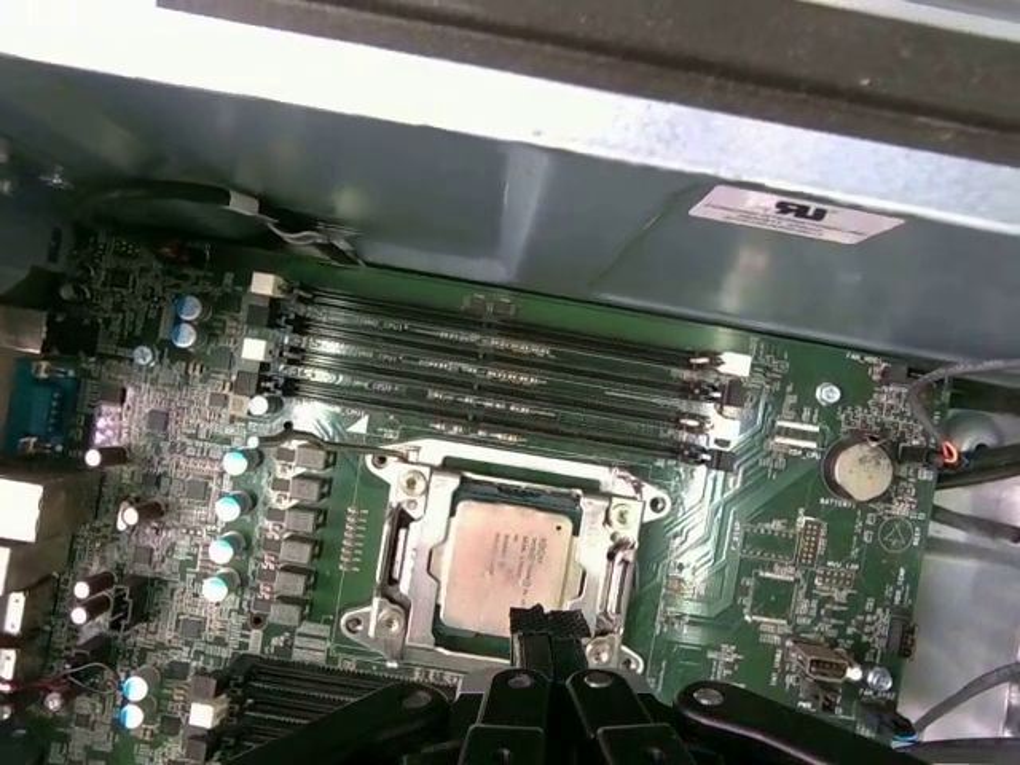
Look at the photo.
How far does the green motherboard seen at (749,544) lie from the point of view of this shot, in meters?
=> 0.22
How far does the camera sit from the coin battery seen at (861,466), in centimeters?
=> 21
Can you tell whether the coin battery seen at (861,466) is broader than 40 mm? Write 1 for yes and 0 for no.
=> 0
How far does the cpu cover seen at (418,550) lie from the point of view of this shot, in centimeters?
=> 21
